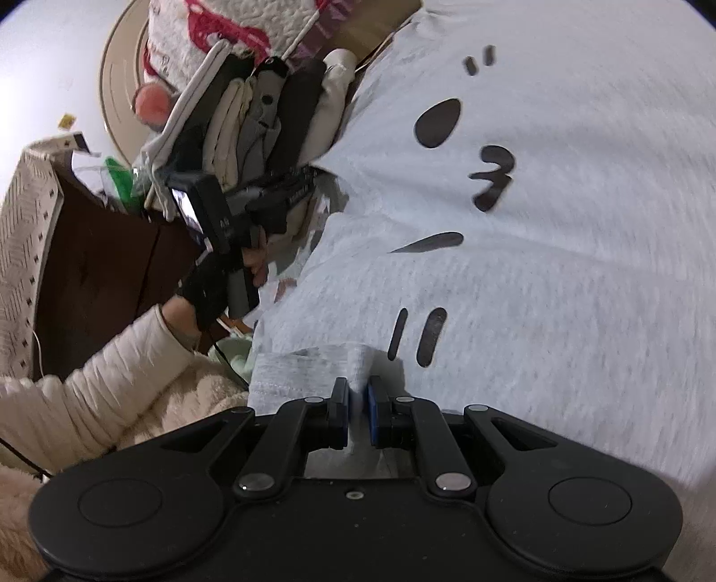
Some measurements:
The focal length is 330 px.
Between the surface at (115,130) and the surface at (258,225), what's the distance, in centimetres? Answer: Best guess: 128.1 cm.
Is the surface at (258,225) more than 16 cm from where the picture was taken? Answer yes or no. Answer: Yes.
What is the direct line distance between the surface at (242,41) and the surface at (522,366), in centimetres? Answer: Close to 74.4 cm.
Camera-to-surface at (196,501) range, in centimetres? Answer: 4.7 cm from the camera.
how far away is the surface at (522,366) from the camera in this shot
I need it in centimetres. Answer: Approximately 10.7 cm.
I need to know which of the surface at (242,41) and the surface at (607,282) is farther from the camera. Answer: The surface at (242,41) is the more distant one.
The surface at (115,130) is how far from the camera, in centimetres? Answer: The camera is 98.0 cm from the surface at (115,130).
